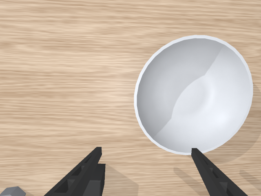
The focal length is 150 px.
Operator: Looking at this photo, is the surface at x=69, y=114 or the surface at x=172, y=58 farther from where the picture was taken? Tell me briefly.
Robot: The surface at x=69, y=114, it's more distant.
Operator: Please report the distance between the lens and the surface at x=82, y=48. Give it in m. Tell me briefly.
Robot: Its depth is about 0.175m.
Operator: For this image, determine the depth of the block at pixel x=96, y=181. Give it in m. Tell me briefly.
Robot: Roughly 0.173m from the viewpoint.
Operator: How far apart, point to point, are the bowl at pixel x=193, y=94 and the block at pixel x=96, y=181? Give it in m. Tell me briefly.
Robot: Close to 0.157m.
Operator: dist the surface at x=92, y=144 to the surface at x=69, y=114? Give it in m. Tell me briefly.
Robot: Approximately 0.049m.
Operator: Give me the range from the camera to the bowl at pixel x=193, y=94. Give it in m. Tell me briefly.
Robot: Approximately 0.181m.
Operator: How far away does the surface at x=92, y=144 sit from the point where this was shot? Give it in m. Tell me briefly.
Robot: 0.199m from the camera.
